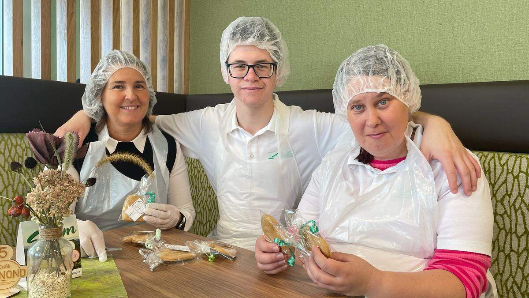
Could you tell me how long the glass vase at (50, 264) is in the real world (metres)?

My estimate is 0.131 metres.

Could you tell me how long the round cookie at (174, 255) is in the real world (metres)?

My estimate is 0.085 metres.

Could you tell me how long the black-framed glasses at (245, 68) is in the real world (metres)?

My estimate is 0.149 metres.

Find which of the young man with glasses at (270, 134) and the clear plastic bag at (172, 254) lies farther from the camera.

The young man with glasses, by depth.

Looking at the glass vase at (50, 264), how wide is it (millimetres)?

About 83 millimetres, judging by the image.

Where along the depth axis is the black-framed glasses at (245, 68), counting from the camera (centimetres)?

Somewhere near 161.7 centimetres.

